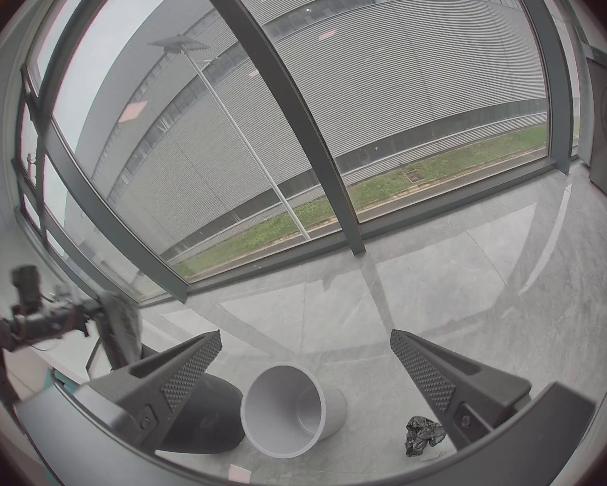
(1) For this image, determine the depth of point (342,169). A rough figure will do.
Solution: 0.73 m
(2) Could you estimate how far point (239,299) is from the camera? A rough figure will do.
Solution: 1.05 m
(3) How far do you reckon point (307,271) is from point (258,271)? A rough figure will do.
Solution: 0.34 m
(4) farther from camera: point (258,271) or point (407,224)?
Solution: point (258,271)
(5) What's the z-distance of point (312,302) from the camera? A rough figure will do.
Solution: 0.80 m
